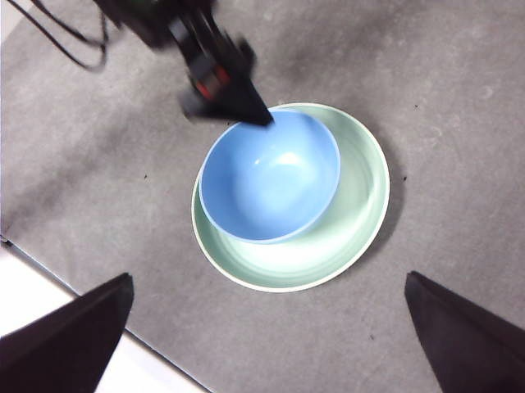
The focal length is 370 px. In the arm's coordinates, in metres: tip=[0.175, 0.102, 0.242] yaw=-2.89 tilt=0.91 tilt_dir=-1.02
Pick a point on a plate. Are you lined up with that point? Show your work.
Plate: at (358, 205)
Where the gripper would land if lowered vertically: (362, 350)
Gap right in the picture ≈ 0.011 m
Gap up in the picture ≈ 0.128 m
Picture right, in the arm's axes = (cos(yaw), sin(yaw)) = (cos(-2.89), sin(-2.89)) = (-0.969, -0.249)
Picture up, in the arm's axes = (-sin(yaw), cos(yaw)) = (0.249, -0.969)
Move = gap right × picture right + gap up × picture up = 0.011 × (-0.969, -0.249) + 0.128 × (0.249, -0.969) = (0.021, -0.127) m
New position = tip + move = (0.175, 0.102) + (0.021, -0.127) = (0.196, -0.025) m
Length of the move = √(0.021² + (-0.127)²) = 0.129 m
Lined up (within 0.02 m)? 0.129 ≥ 0.02, so no
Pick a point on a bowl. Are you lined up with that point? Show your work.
Bowl: at (271, 175)
Where the gripper would land if lowered vertically: (362, 350)
Gap right in the picture ≈ -0.074 m
Gap up in the picture ≈ 0.173 m
Picture right, in the arm's axes = (cos(yaw), sin(yaw)) = (cos(-2.89), sin(-2.89)) = (-0.969, -0.249)
Picture up, in the arm's axes = (-sin(yaw), cos(yaw)) = (0.249, -0.969)
Move = gap right × picture right + gap up × picture up = -0.074 × (-0.969, -0.249) + 0.173 × (0.249, -0.969) = (0.115, -0.149) m
New position = tip + move = (0.175, 0.102) + (0.115, -0.149) = (0.290, -0.047) m
Length of the move = √(0.115² + (-0.149)²) = 0.188 m
Lined up (within 0.02 m)? 0.188 ≥ 0.02, so no
